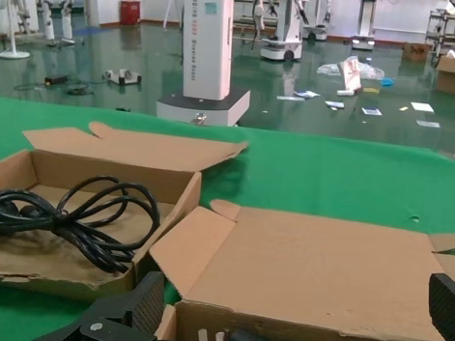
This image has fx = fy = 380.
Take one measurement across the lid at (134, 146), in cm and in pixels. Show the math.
True size ≈ 30.9 cm
Opposite edges: (24, 131), (228, 159)
Apparent size = √((228 − 24)² + (159 − 131)²) = 206 px
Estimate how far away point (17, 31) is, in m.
5.226
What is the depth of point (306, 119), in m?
3.270
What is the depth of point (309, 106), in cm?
360.6
